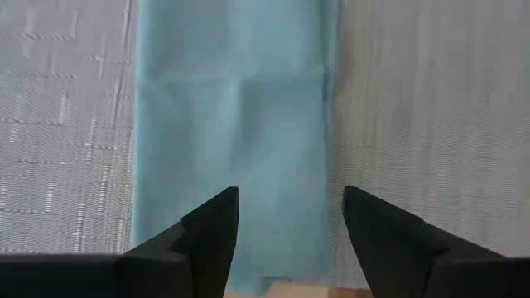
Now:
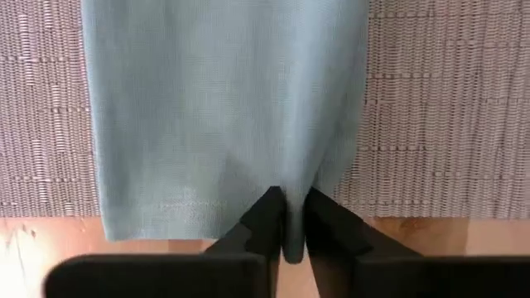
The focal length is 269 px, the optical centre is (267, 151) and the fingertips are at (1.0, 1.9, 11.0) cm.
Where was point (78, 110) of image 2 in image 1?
[120, 185]
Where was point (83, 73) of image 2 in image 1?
[129, 160]
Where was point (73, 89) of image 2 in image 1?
[119, 170]
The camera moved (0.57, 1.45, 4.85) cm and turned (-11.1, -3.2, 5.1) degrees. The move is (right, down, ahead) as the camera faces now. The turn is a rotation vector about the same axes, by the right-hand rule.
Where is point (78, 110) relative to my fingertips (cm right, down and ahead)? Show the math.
Match in image 1: (120, 185)
Lens distortion: small
With the camera's turn undone = (120, 185) rotated by (11.1, 3.2, -5.1) degrees = (141, 144)
Parallax in x = 141 − 78 = 63 px
Pixels from centre = 141 − 267 = -126 px
Depth = (focal length × move right − pixels from centre × move ahead) / parallax = (269 × 0.57 − (-126) × 4.85) / 63 = (153.33 − (-611.1)) / 63 = 764.43 / 63 = 12.1 cm
Right of the camera = (x − centre x) × depth / focal length = (78 − 267) × 12.1 / 269 = -8.5 cm
Down from the camera = (y − centre y) × depth / focal length = (110 − 151) × 12.1 / 269 = -1.8 cm
Offset = (right, down, depth) − fingertips = (-8.5, -1.8, 12.1) − (1.0, 1.9, 11.0) = (-9.5, -3.7, 1.1) cm
If I closed now, would that point be between the fingertips? no
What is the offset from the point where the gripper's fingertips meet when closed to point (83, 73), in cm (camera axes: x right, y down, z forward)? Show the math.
Match in image 1: (129, 160)
Lens distortion: small
With the camera's turn undone = (129, 160) rotated by (11.1, 3.2, -5.1) degrees = (145, 119)
Parallax in x = 145 − 83 = 62 px
Pixels from centre = 145 − 267 = -122 px
Depth = (focal length × move right − pixels from centre × move ahead) / parallax = (269 × 0.57 − (-122) × 4.85) / 62 = (153.33 − (-591.7)) / 62 = 745.03 / 62 = 12.0 cm
Right of the camera ≈ -8.3 cm
Down from the camera ≈ -3.6 cm
Offset = (right, down, depth) − fingertips = (-8.3, -3.6, 12.0) − (1.0, 1.9, 11.0) = (-9.3, -5.5, 1.0) cm
If I closed now, would that point be between the fingertips? no
